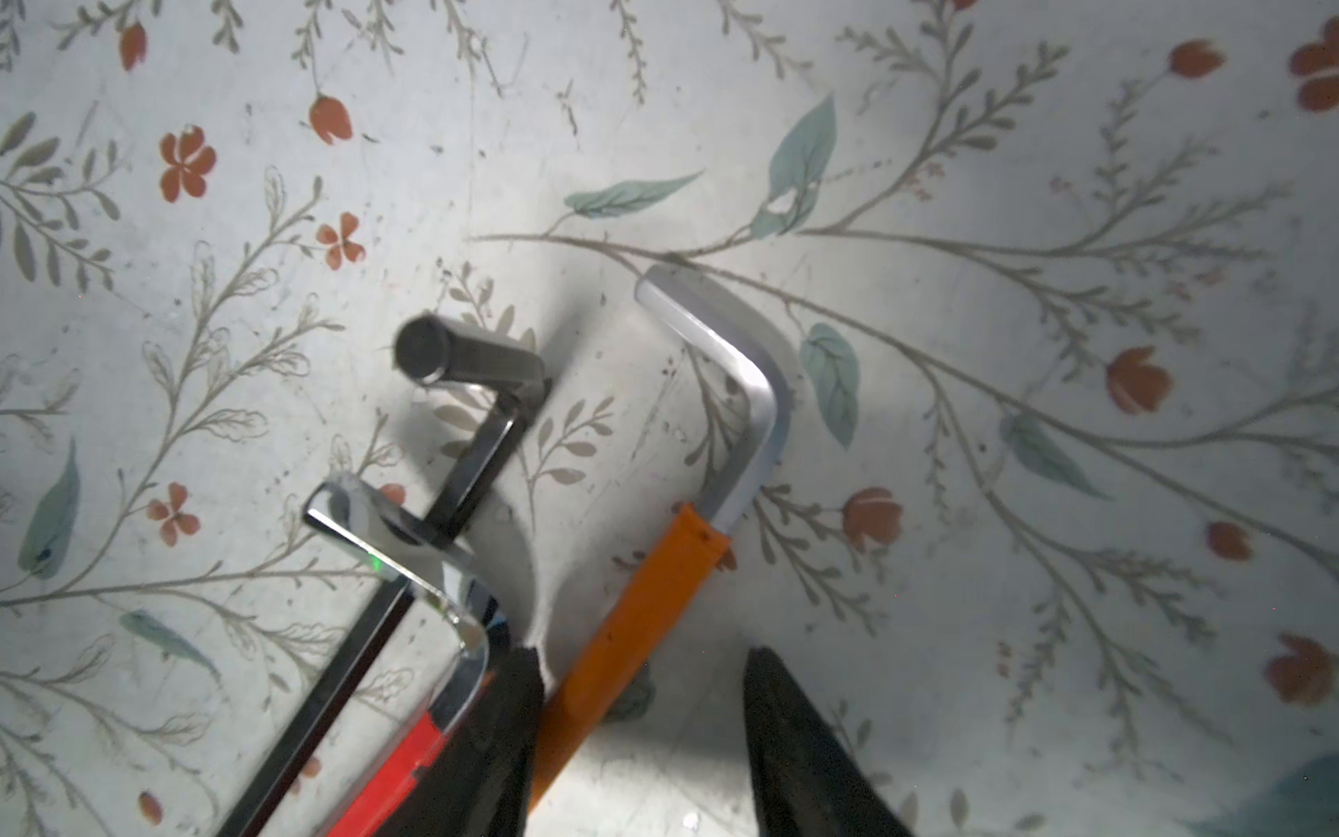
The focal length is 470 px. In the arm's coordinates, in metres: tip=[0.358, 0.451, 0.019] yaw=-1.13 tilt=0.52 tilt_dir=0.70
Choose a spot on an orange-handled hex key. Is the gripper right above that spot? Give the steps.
Orange-handled hex key: pixel (637, 616)
Going straight down, the gripper lands at: (640, 676)
Error right in the picture: about 0.001 m
Error up in the picture: about 0.013 m
Picture right, in the arm's axes = (cos(yaw), sin(yaw)) = (cos(-1.13), sin(-1.13)) = (0.427, -0.904)
Picture up, in the arm's axes = (-sin(yaw), cos(yaw)) = (0.904, 0.427)
Move = error right * picture right + error up * picture up = 0.001 * (0.427, -0.904) + 0.013 * (0.904, 0.427) = (0.012, 0.005) m
Target = tip + move = (0.358, 0.451) + (0.012, 0.005) = (0.370, 0.456) m
Length of the move = sqrt(0.012^2 + 0.005^2) = 0.013 m
Lined up (within 0.02 m)? 0.013 < 0.02, so yes
